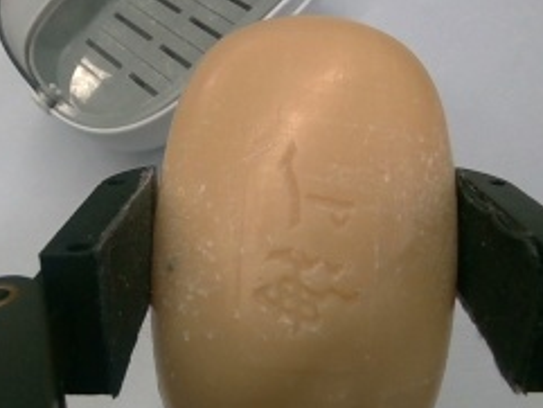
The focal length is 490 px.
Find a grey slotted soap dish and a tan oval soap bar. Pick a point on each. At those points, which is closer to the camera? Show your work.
Grey slotted soap dish: pixel (116, 10), depth ≈ 20.2 cm
Tan oval soap bar: pixel (305, 231), depth ≈ 8.2 cm
Depths: 8.2 < 20.2
Answer: tan oval soap bar
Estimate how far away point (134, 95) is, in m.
0.181
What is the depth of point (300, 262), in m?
0.081
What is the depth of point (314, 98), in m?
0.088
